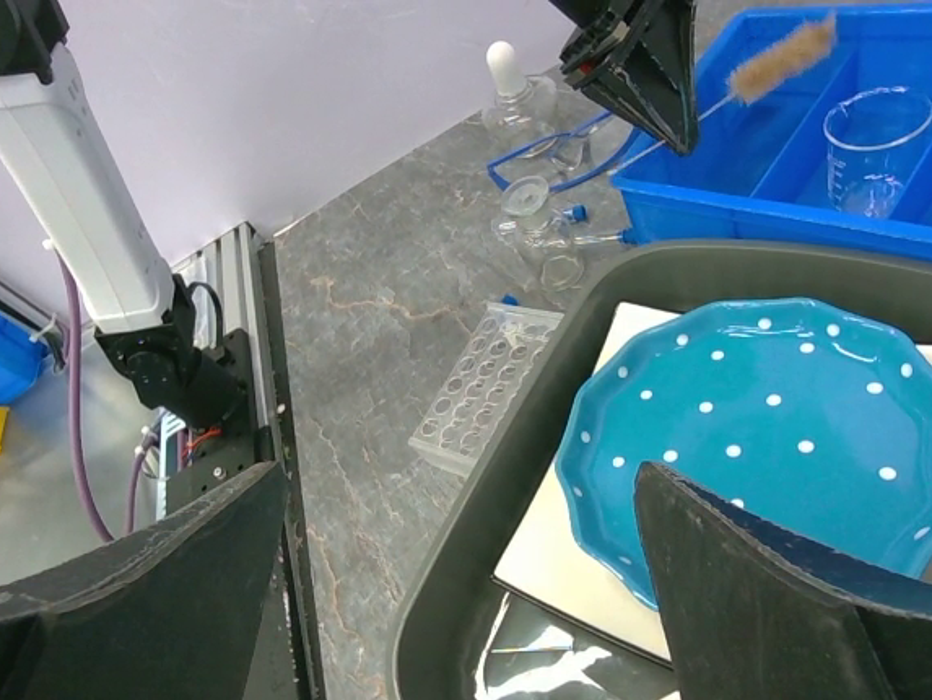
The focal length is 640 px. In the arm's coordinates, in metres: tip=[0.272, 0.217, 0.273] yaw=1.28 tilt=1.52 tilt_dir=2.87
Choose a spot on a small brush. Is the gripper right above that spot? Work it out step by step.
Small brush: pixel (807, 44)
Going straight down, the gripper lands at: (645, 697)
Offset right in the picture ≈ 0.196 m
Offset up in the picture ≈ 0.372 m
Picture right, in the arm's axes = (cos(yaw), sin(yaw)) = (cos(1.28), sin(1.28)) = (0.287, 0.958)
Picture up, in the arm's axes = (-sin(yaw), cos(yaw)) = (-0.958, 0.287)
Move = offset right * picture right + offset up * picture up = 0.196 * (0.287, 0.958) + 0.372 * (-0.958, 0.287) = (-0.300, 0.295) m
Target = tip + move = (0.272, 0.217) + (-0.300, 0.295) = (-0.028, 0.512) m
Distance to move = sqrt((-0.300)^2 + 0.295^2) = 0.421 m
Lined up (within 0.02 m)? 0.421 >= 0.02, so no
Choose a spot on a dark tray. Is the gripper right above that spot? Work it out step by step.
Dark tray: pixel (457, 614)
Going straight down, the gripper lands at: (645, 697)
Offset right in the picture ≈ -0.100 m
Offset up in the picture ≈ 0.052 m
Picture right, in the arm's axes = (cos(yaw), sin(yaw)) = (cos(1.28), sin(1.28)) = (0.287, 0.958)
Picture up, in the arm's axes = (-sin(yaw), cos(yaw)) = (-0.958, 0.287)
Move = offset right * picture right + offset up * picture up = -0.100 * (0.287, 0.958) + 0.052 * (-0.958, 0.287) = (-0.079, -0.081) m
Target = tip + move = (0.272, 0.217) + (-0.079, -0.081) = (0.193, 0.136) m
Distance to move = sqrt((-0.079)^2 + (-0.081)^2) = 0.113 m
Lined up (within 0.02 m)? 0.113 >= 0.02, so no
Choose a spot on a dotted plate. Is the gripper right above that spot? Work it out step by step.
Dotted plate: pixel (801, 407)
Going straight down, the gripper lands at: (645, 697)
Offset right in the picture ≈ 0.115 m
Offset up in the picture ≈ 0.123 m
Picture right, in the arm's axes = (cos(yaw), sin(yaw)) = (cos(1.28), sin(1.28)) = (0.287, 0.958)
Picture up, in the arm's axes = (-sin(yaw), cos(yaw)) = (-0.958, 0.287)
Move = offset right * picture right + offset up * picture up = 0.115 * (0.287, 0.958) + 0.123 * (-0.958, 0.287) = (-0.085, 0.145) m
Target = tip + move = (0.272, 0.217) + (-0.085, 0.145) = (0.187, 0.362) m
Distance to move = sqrt((-0.085)^2 + 0.145^2) = 0.168 m
Lined up (within 0.02 m)? 0.168 >= 0.02, so no
